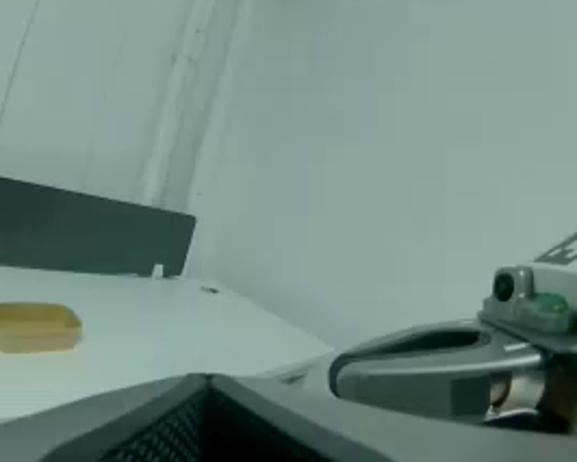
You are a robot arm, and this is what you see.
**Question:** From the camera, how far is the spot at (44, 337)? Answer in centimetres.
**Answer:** Roughly 45.7 cm.

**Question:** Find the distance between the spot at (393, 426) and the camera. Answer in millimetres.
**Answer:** Roughly 74 mm.

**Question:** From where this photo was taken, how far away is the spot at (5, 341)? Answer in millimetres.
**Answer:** Roughly 398 mm.

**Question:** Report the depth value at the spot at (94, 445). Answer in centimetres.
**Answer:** Roughly 5.5 cm.

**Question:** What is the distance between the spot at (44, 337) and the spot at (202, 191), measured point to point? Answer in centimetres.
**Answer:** Roughly 81.8 cm.

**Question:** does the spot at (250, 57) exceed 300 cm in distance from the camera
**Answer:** Nope.

